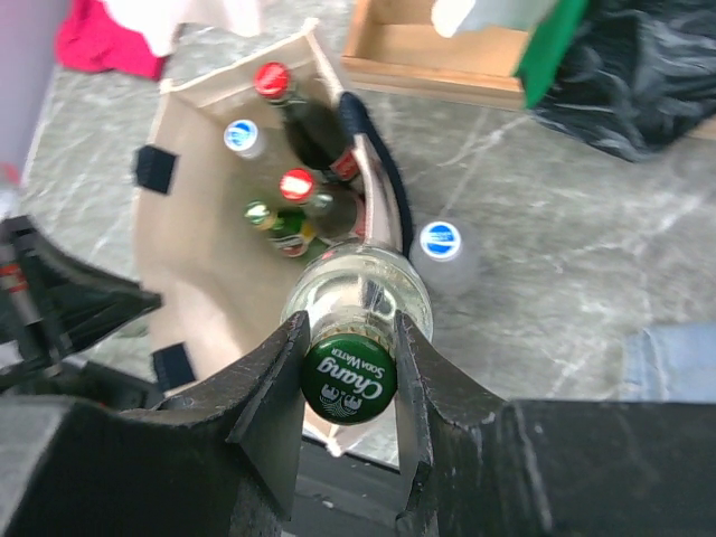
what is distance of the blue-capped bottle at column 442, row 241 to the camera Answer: Roughly 35.1cm
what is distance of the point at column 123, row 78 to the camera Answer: Roughly 71.0cm
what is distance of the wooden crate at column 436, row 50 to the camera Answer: Roughly 58.6cm
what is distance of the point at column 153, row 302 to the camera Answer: Roughly 37.9cm
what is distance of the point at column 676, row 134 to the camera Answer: Roughly 43.8cm
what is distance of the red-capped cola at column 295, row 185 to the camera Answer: Roughly 34.5cm
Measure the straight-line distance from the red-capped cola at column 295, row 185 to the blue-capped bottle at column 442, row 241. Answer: Roughly 12.4cm
